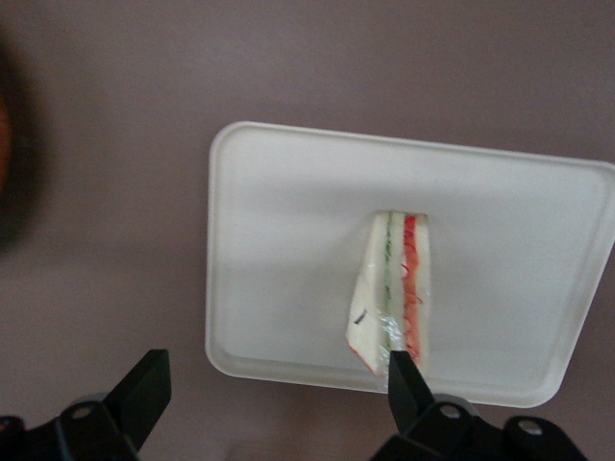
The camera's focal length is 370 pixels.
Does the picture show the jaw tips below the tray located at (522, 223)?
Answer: Yes.
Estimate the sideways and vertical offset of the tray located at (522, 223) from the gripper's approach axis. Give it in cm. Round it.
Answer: It's 21 centimetres right and 3 centimetres up.
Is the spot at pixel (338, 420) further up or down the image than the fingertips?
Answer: In the image, the spot at pixel (338, 420) appears further down.
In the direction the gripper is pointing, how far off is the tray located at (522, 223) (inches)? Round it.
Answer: The tray located at (522, 223): 8 inches.
